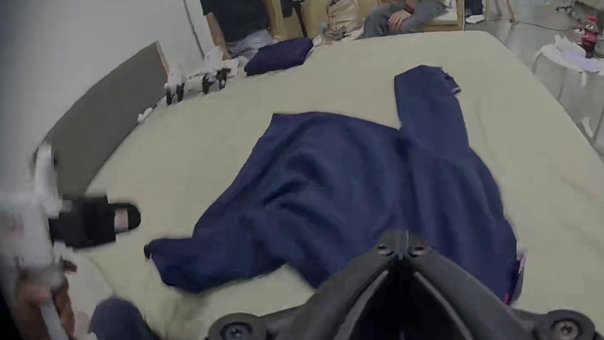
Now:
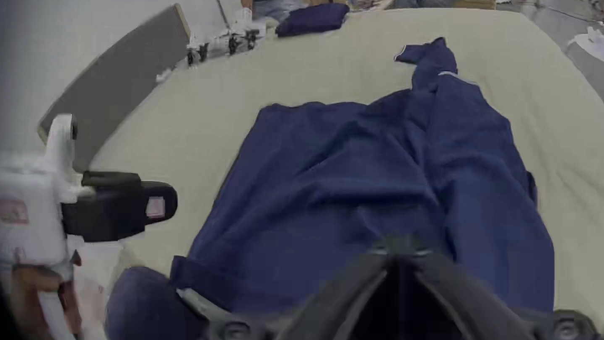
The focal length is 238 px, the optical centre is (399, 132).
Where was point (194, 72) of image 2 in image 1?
[175, 109]
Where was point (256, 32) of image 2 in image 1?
[228, 71]
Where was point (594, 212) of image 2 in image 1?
[547, 245]
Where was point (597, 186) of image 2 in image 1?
[554, 213]
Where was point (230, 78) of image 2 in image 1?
[200, 118]
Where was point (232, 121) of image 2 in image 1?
[196, 162]
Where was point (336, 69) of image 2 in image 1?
[291, 107]
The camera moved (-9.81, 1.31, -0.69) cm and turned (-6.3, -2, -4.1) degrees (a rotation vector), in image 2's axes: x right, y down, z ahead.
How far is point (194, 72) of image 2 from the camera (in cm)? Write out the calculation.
Match in image 1: (175, 109)
Lens distortion: too large to triangulate
Depth by eye ≈ 85.9 cm
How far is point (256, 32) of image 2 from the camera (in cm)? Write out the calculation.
Match in image 1: (228, 71)
Lens distortion: too large to triangulate
Depth by eye ≈ 95.2 cm
